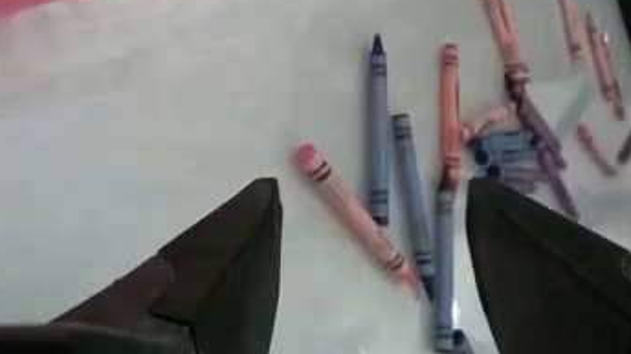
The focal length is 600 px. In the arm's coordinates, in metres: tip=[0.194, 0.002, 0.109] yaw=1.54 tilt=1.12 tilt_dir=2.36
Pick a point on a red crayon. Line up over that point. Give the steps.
Red crayon: pixel (310, 164)
Spot straight below the gripper: (65, 251)
Offset right in the picture: about 0.092 m
Offset up in the picture: about 0.044 m
Picture right, in the arm's axes = (cos(yaw), sin(yaw)) = (cos(1.54), sin(1.54)) = (0.031, 1.000)
Picture up, in the arm's axes = (-sin(yaw), cos(yaw)) = (-1.000, 0.031)
Move = offset right * picture right + offset up * picture up = 0.092 * (0.031, 1.000) + 0.044 * (-1.000, 0.031) = (-0.041, 0.093) m
Target = tip + move = (0.194, 0.002) + (-0.041, 0.093) = (0.153, 0.095) m
Length of the move = sqrt((-0.041)^2 + 0.093^2) = 0.102 m
Lined up before moving (within 0.02 m)? 0.102 >= 0.02, so no
